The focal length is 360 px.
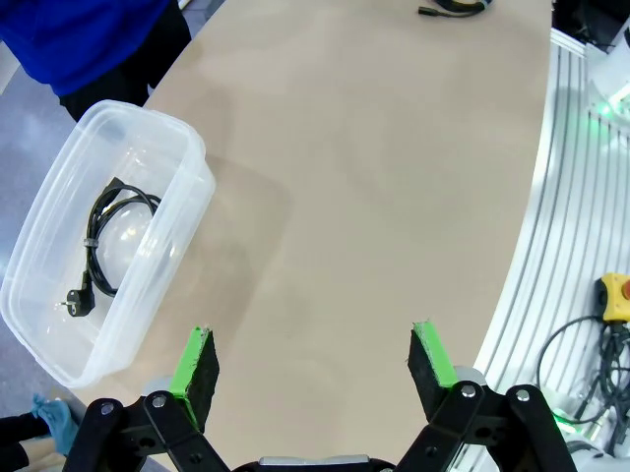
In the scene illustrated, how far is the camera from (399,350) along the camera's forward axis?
391 millimetres

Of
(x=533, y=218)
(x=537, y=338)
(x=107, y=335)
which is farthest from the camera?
(x=533, y=218)

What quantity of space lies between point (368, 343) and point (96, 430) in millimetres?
351

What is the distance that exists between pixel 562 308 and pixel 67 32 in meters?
1.006

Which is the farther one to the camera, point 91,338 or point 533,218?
point 533,218

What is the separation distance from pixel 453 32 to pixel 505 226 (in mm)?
335

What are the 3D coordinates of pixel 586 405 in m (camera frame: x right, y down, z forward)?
(0.448, 0.268, 0.418)

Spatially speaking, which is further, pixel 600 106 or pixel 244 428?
pixel 600 106

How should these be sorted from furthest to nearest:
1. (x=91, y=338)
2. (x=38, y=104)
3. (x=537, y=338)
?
(x=38, y=104)
(x=537, y=338)
(x=91, y=338)

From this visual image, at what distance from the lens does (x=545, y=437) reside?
6.9 cm

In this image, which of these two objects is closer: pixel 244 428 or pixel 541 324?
pixel 244 428

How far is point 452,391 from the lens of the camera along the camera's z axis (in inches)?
3.65

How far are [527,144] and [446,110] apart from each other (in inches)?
4.99

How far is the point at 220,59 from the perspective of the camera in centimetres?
52.2

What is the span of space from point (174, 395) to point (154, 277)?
319 mm

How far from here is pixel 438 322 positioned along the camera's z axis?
39.3 centimetres

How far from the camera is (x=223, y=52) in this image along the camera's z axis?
52.5 cm

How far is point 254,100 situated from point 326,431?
0.454 metres

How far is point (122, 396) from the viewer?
0.410 metres

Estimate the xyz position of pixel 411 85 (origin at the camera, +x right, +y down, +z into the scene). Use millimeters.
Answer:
(142, -227, 468)

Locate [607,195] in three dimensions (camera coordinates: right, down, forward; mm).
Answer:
(586, -94, 534)

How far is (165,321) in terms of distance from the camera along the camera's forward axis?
42.9cm

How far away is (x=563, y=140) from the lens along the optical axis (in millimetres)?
570
